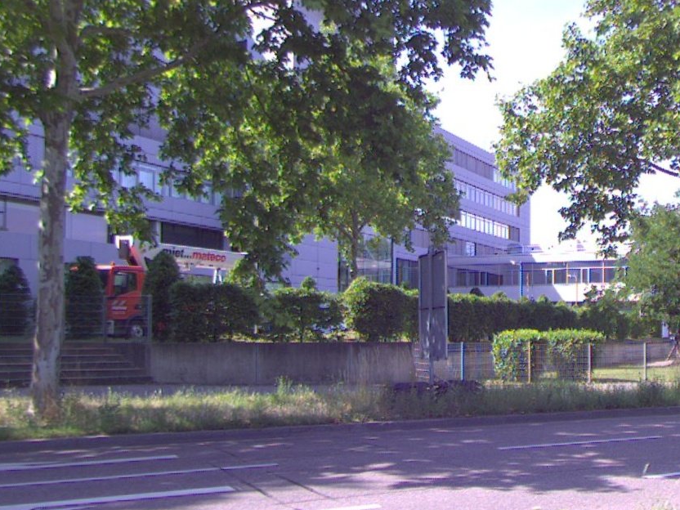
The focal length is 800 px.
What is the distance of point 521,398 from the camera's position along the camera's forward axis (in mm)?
14880

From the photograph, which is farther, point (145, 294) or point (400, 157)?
point (145, 294)

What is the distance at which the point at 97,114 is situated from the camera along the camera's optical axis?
1633 cm

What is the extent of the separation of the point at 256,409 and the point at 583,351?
17.4 metres

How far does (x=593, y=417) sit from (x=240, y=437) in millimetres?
6336

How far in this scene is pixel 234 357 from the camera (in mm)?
23656

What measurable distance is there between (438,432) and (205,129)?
878cm

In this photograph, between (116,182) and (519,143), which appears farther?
(519,143)

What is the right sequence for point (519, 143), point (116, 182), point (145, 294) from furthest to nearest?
point (145, 294)
point (519, 143)
point (116, 182)

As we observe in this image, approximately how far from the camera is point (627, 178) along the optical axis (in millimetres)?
20535

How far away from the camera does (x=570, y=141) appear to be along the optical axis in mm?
21016

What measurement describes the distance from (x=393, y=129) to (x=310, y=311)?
1108 cm

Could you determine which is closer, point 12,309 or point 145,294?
point 145,294

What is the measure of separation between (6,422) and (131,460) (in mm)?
3487

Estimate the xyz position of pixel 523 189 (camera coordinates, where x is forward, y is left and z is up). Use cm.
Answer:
(2004, -464, 161)

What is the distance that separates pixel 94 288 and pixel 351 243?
52.9 ft

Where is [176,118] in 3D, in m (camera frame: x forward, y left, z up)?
(17.47, 3.23, 2.65)

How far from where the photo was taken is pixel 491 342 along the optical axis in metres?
28.1

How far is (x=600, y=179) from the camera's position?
18.9 m

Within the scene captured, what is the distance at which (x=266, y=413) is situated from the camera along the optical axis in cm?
1308

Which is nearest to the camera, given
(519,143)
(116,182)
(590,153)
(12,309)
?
(116,182)

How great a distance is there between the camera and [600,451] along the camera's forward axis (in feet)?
31.4

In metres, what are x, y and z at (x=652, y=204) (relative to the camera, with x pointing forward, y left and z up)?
(37.64, -15.20, 2.41)
